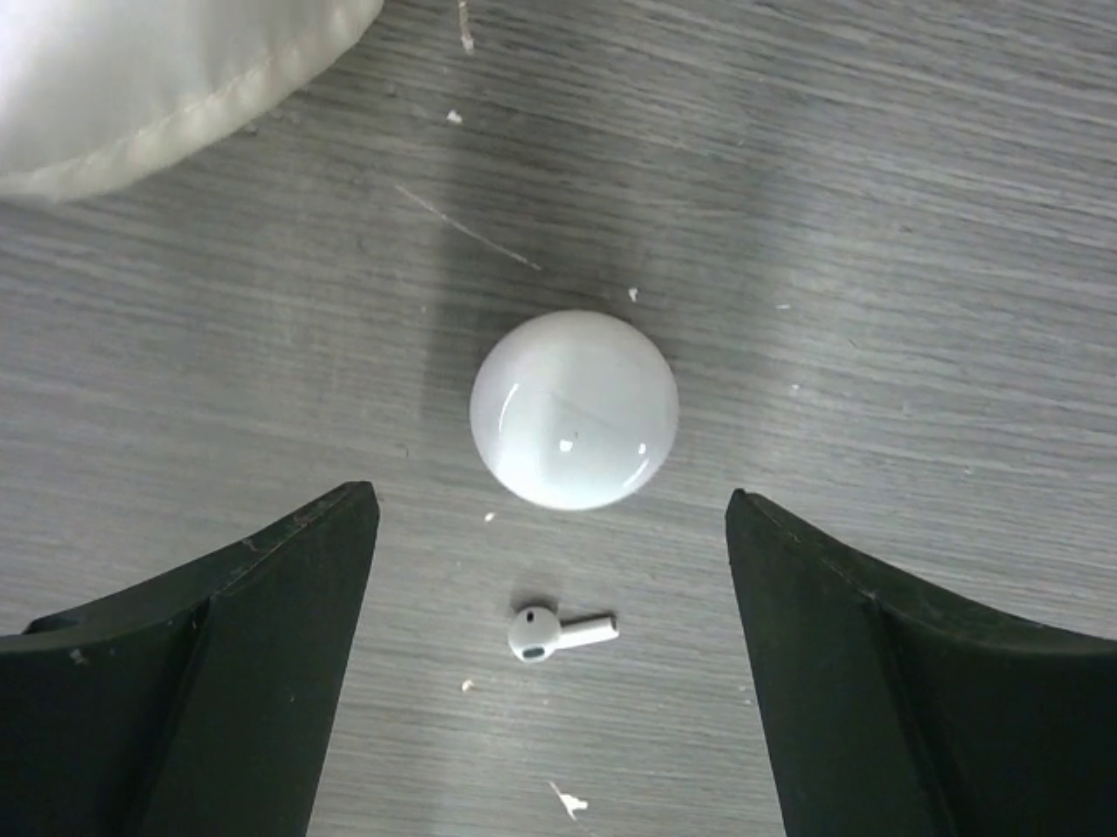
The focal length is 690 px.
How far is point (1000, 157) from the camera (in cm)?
15.0
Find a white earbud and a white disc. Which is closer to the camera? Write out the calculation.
White earbud: pixel (536, 635), depth ≈ 19.4 cm
White disc: pixel (576, 393), depth ≈ 15.3 cm
Comparison: 15.3 < 19.4
Closer: white disc
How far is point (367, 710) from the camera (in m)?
0.223
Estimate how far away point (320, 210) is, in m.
0.153
